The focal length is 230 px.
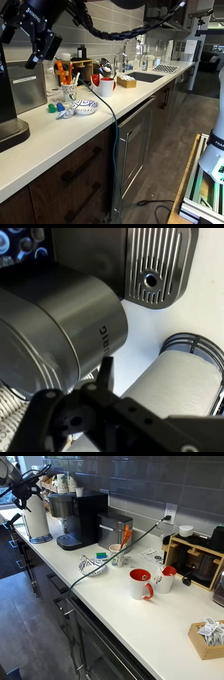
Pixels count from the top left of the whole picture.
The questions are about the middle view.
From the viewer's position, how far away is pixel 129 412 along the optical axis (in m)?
0.09

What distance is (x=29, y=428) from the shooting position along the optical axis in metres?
0.09

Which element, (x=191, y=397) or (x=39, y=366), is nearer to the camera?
(x=39, y=366)

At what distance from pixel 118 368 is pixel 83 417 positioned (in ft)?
1.85

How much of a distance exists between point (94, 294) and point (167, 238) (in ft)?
0.64

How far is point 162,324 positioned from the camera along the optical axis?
1.642 ft

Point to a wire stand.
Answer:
(196, 340)

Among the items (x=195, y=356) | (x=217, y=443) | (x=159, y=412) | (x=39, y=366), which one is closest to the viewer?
(x=217, y=443)

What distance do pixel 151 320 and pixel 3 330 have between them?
353mm

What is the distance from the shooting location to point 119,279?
47.1cm

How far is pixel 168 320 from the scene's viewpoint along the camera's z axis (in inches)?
19.14

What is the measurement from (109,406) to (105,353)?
6.98 inches

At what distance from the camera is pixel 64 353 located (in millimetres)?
220

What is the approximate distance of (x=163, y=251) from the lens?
38.7 centimetres

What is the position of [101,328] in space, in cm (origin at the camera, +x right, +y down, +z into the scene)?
(-1.2, -1.3, 25.5)

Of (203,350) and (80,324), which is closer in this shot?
(80,324)

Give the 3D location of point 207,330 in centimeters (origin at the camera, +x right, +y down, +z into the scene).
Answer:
(19.2, -2.0, 44.3)

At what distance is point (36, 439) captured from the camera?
84mm
